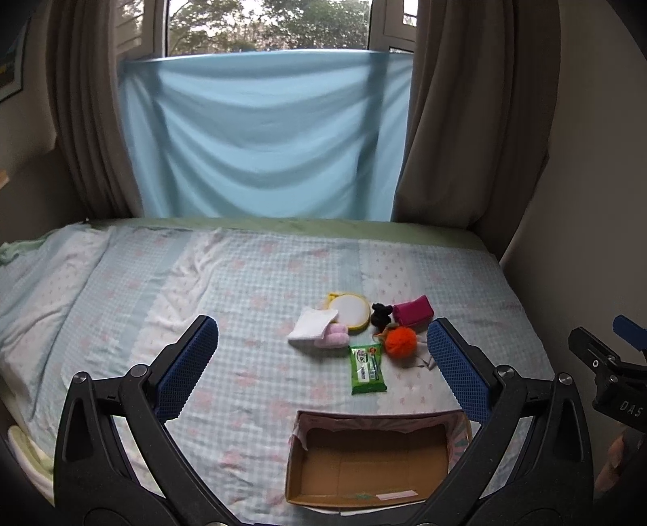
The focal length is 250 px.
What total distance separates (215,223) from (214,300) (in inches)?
13.47

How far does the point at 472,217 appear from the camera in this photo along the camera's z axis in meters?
0.846

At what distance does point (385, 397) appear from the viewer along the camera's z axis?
1.455 ft

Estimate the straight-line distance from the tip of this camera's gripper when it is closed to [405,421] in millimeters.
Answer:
363

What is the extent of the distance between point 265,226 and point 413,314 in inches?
21.70

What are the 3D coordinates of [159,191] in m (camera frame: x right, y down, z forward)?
(-0.797, -0.278, 1.002)

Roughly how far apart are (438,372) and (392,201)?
0.777m

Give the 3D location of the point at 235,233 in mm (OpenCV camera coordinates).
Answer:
(-291, -52, 790)

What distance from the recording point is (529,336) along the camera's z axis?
51.7cm

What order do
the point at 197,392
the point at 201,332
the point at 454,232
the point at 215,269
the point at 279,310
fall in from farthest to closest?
1. the point at 454,232
2. the point at 215,269
3. the point at 279,310
4. the point at 197,392
5. the point at 201,332

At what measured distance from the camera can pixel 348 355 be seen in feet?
1.699

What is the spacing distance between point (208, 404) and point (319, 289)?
0.399 m

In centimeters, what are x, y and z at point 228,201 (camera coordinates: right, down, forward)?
(-42.7, -21.5, 106.0)

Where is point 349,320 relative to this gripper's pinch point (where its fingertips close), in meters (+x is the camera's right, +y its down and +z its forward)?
(0.061, 0.132, 0.439)

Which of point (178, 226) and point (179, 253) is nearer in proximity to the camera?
point (179, 253)

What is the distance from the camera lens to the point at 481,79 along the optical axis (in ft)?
1.681

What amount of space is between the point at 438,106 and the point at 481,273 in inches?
21.88

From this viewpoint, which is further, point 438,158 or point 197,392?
point 438,158

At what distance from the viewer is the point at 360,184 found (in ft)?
3.405

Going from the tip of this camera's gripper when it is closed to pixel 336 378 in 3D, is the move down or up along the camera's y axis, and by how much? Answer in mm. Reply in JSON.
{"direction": "down", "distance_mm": 238}

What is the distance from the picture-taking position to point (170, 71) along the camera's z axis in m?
0.660

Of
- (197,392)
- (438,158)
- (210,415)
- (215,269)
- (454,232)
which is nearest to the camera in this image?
(210,415)

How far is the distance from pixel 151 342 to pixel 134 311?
5.02 inches

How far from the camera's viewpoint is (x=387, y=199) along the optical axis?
42.33 inches

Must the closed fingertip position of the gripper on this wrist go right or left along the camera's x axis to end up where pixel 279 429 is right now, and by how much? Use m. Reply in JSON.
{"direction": "left", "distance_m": 0.084}

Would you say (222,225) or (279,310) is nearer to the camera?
(279,310)

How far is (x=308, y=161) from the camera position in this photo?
963 mm
